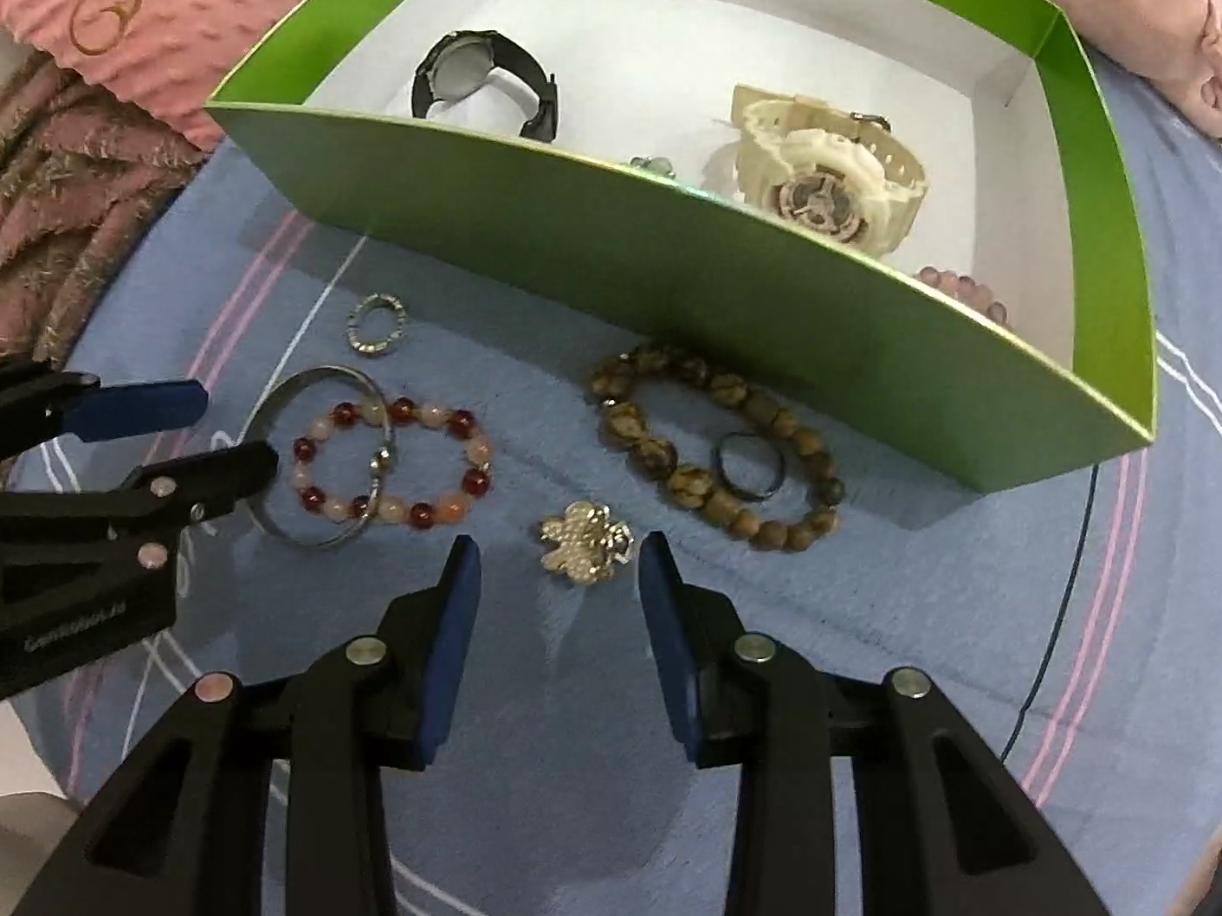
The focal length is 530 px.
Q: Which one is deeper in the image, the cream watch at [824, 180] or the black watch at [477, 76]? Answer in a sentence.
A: The black watch is the more distant one.
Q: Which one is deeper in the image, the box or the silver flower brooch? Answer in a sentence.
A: The silver flower brooch is the more distant one.
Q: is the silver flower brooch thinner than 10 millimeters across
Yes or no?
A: No
